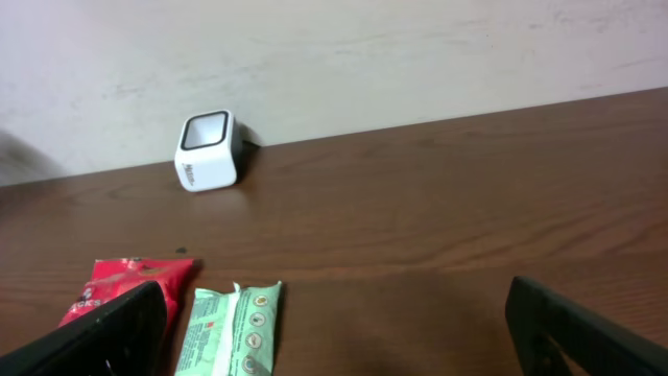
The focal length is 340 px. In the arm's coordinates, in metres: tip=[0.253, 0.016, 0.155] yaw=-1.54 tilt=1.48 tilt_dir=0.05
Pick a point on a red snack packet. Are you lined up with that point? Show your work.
Red snack packet: pixel (121, 273)
Spot straight below the gripper: below the picture
Error right in the picture ≈ -0.247 m
Error up in the picture ≈ 0.191 m
Picture right, in the arm's axes = (cos(yaw), sin(yaw)) = (cos(-1.54), sin(-1.54)) = (0.031, -1.000)
Picture up, in the arm's axes = (-sin(yaw), cos(yaw)) = (1.000, 0.031)
Move = error right × picture right + error up × picture up = -0.247 × (0.031, -1.000) + 0.191 × (1.000, 0.031) = (0.183, 0.253) m
New position = tip + move = (0.253, 0.016) + (0.183, 0.253) = (0.436, 0.269) m
Length of the move = √(0.183² + 0.253²) = 0.312 m
Lined up (within 0.02 m)? 0.312 ≥ 0.02, so no
